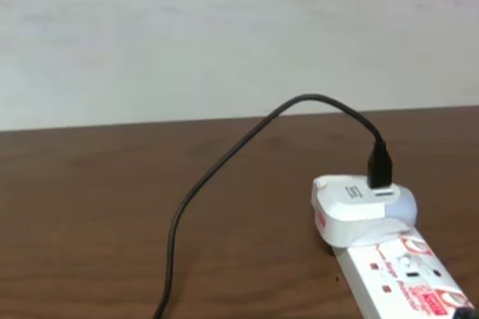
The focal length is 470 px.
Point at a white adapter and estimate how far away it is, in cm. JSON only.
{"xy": [408, 293], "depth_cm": 29.3}
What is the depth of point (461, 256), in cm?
36.2
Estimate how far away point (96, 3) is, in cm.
53.7
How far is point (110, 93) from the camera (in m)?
0.59
